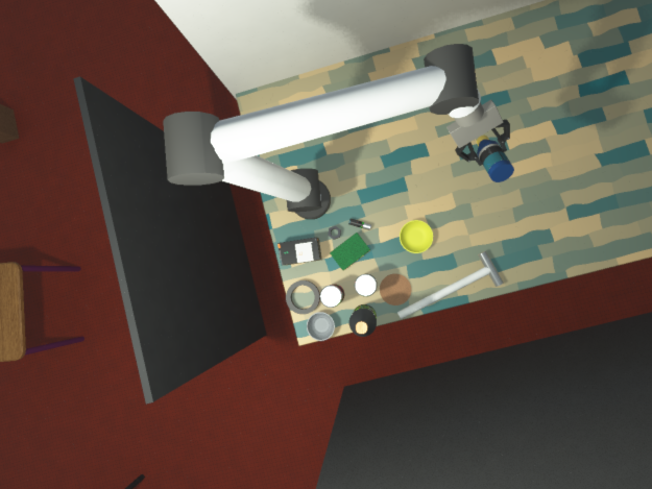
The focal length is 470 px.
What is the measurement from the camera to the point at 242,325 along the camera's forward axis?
2.086 m

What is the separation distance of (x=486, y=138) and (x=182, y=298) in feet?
3.417

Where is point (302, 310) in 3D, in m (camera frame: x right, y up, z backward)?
(-0.076, -0.207, -1.482)

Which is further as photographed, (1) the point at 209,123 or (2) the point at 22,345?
(2) the point at 22,345

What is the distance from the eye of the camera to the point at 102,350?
99.80 inches

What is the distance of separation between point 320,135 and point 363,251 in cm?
63.4

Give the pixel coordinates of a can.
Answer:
(332, 295)

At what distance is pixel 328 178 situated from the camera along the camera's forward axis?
1521mm

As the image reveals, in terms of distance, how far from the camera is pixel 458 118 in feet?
3.318

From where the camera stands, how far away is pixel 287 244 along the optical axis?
145.7cm

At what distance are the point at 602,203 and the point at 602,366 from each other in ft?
2.001

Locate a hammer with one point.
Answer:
(456,286)

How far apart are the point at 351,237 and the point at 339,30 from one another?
604 millimetres

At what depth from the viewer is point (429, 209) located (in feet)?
4.859

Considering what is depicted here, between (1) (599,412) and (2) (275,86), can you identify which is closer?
(1) (599,412)

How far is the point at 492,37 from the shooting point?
1490 mm

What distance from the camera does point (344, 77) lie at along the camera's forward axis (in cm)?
153.3

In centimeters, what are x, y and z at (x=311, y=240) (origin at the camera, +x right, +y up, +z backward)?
(-4.5, 1.3, -145.0)

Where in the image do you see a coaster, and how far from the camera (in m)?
[395,289], 1.474 m

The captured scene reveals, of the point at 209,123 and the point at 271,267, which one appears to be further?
the point at 271,267
